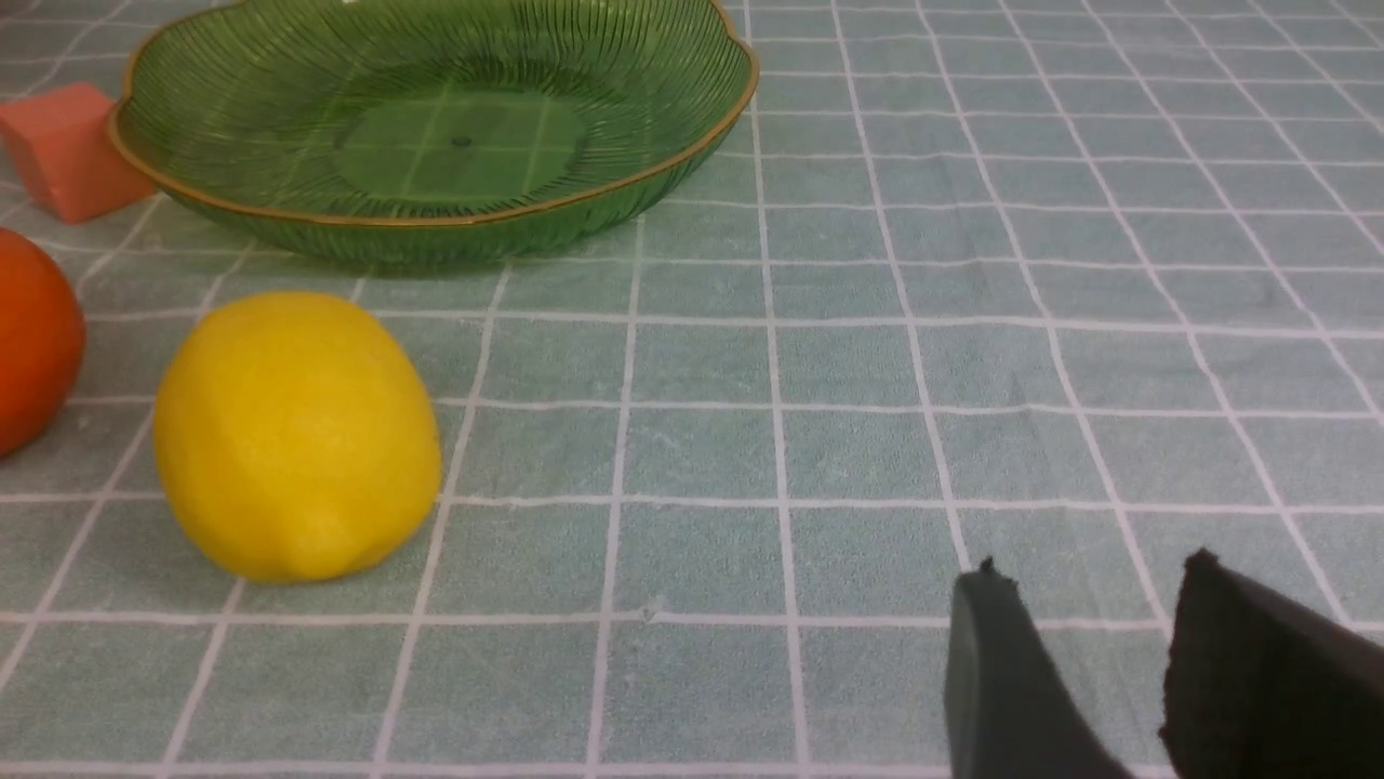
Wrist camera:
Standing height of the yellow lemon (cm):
6
